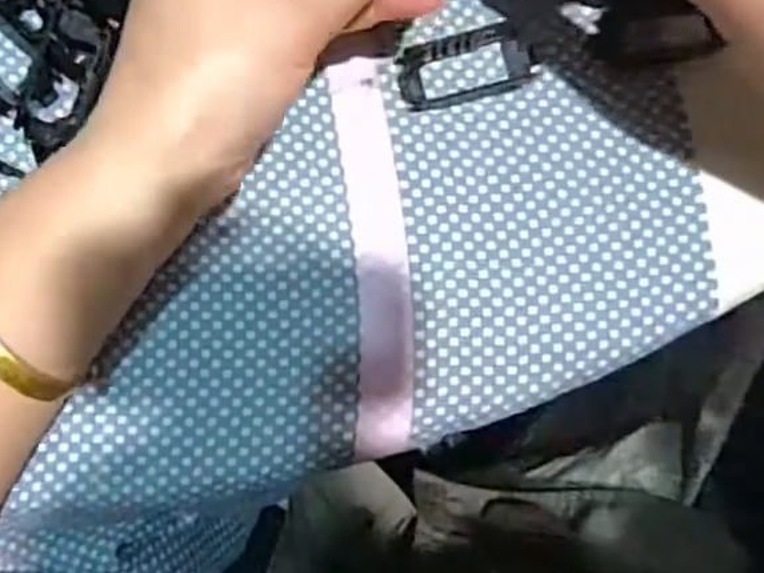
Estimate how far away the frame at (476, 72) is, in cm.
29.3
